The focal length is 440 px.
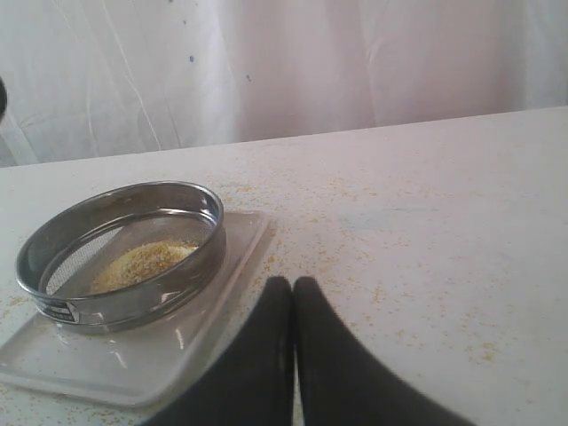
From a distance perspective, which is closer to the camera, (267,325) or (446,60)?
(267,325)

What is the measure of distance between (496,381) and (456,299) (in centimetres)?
7.8

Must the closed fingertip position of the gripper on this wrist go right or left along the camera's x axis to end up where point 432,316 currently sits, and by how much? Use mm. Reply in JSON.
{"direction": "right", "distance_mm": 116}

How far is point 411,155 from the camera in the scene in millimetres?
599

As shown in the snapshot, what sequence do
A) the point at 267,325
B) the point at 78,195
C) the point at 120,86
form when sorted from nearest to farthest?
the point at 267,325 → the point at 78,195 → the point at 120,86

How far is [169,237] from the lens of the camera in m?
0.516

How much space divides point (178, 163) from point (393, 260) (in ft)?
1.434

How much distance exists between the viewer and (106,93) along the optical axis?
868 mm

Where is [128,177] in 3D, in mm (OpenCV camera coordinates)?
(-252, -29, 716)

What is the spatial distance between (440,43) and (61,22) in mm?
677

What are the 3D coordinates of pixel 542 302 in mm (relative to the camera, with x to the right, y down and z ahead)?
(199, 81, 338)

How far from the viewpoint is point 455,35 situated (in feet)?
2.326

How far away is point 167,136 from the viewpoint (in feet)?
2.905

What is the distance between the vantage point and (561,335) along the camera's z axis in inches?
12.12

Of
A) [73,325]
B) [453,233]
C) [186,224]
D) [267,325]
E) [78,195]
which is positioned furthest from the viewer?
[78,195]

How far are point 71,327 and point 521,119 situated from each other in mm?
630

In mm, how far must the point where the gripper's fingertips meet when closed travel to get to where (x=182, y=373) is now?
254

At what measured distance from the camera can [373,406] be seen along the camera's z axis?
6.1 centimetres

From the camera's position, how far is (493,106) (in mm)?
757

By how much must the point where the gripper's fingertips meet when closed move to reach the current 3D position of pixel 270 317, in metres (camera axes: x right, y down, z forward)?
(-0.004, -0.008, -0.027)

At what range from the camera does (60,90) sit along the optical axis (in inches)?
34.69

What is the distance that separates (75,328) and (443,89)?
0.652 metres

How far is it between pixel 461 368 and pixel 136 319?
0.866 ft

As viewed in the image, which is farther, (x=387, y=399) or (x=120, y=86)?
(x=120, y=86)

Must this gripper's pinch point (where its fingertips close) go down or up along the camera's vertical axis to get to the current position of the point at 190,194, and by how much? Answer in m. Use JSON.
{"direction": "up", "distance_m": 0.035}

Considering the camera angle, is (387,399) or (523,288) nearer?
(387,399)

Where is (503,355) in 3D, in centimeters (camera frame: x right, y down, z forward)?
(15.1, 11.0, 30.3)
